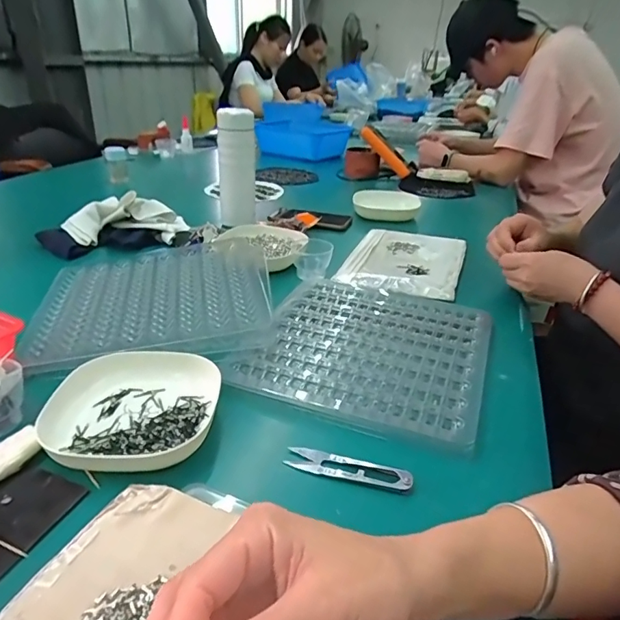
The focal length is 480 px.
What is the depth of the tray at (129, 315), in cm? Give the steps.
Endpoints: (21, 337), (272, 305)
True size: about 32.0 cm
Apparent size = sqrt((272 - 21)^2 + (337 - 305)^2) = 253 px
Distance = focal length * true size / apparent size = 480 * 32.0 / 253 = 60.7 cm
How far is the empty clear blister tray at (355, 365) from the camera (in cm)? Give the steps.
Endpoints: (221, 362), (479, 423)
True size: about 30.7 cm
Apparent size = sqrt((479 - 221)^2 + (423 - 362)^2) = 265 px
Distance = focal length * true size / apparent size = 480 * 30.7 / 265 = 55.6 cm
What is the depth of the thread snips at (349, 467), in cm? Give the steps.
Endpoints: (284, 460), (411, 489)
True size: about 10.7 cm
Apparent size = sqrt((411 - 284)^2 + (489 - 460)^2) = 130 px
Distance = focal length * true size / apparent size = 480 * 10.7 / 130 = 39.5 cm
